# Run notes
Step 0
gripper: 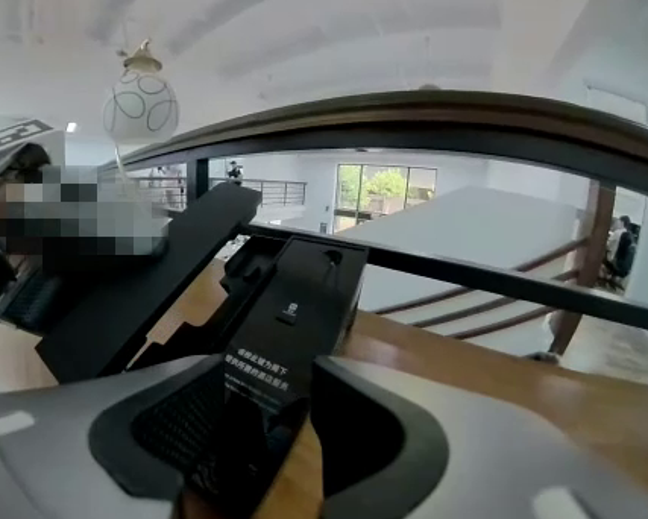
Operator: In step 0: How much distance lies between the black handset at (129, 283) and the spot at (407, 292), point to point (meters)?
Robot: 1.97
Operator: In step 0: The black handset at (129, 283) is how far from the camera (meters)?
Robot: 0.10
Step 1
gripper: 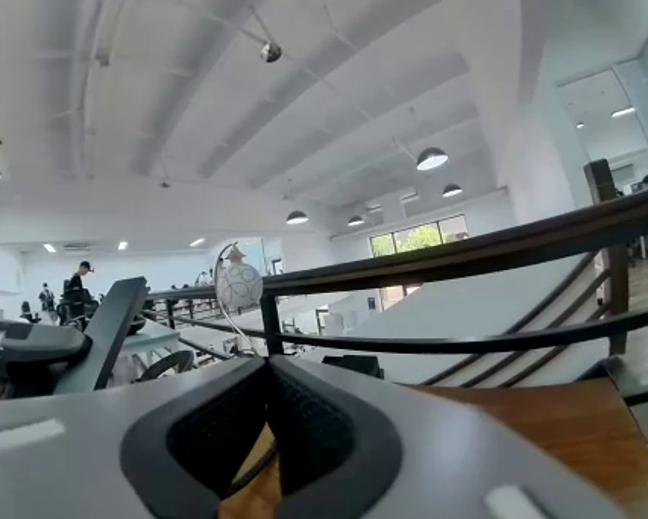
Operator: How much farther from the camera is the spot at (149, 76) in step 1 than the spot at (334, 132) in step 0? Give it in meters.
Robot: 1.63
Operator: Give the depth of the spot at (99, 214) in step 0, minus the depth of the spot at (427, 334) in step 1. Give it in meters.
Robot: -1.78
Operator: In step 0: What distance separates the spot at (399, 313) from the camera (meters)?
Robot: 1.94
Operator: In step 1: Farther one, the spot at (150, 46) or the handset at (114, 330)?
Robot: spot at (150, 46)
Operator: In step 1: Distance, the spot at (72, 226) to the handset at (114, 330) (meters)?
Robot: 5.42
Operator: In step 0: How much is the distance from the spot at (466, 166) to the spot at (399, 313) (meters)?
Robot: 6.26
